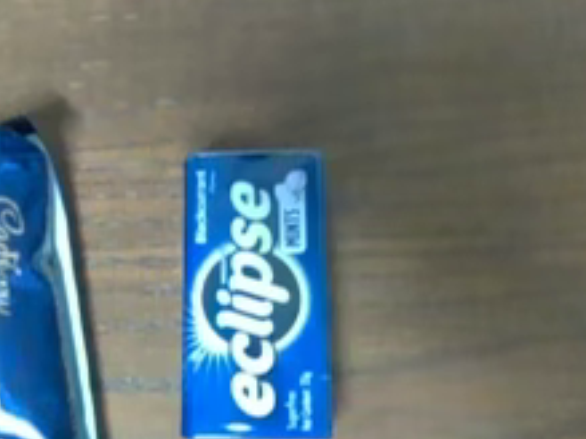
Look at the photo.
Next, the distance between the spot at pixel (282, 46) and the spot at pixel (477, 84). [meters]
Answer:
The distance of the spot at pixel (282, 46) from the spot at pixel (477, 84) is about 0.061 meters.
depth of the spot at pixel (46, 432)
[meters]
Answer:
The spot at pixel (46, 432) lies at roughly 0.228 meters from the camera.
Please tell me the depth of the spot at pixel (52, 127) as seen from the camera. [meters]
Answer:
The range from the camera to the spot at pixel (52, 127) is 0.267 meters.
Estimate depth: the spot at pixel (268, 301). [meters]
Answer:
The distance from the camera to the spot at pixel (268, 301) is 0.234 meters.
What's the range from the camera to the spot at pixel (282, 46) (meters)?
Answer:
The estimated depth of the spot at pixel (282, 46) from the camera is 0.275 meters.
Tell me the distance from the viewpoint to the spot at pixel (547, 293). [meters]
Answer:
The z-distance from the camera to the spot at pixel (547, 293) is 0.260 meters.
